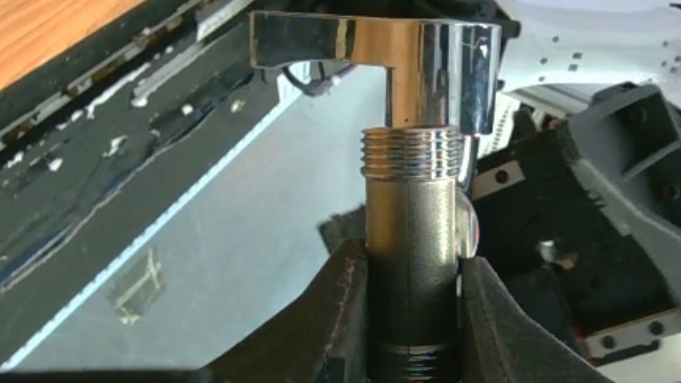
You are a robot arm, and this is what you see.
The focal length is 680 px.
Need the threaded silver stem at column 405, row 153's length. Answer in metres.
Around 0.018 metres long.
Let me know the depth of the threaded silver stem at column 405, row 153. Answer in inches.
The threaded silver stem at column 405, row 153 sits about 4.8 inches away.
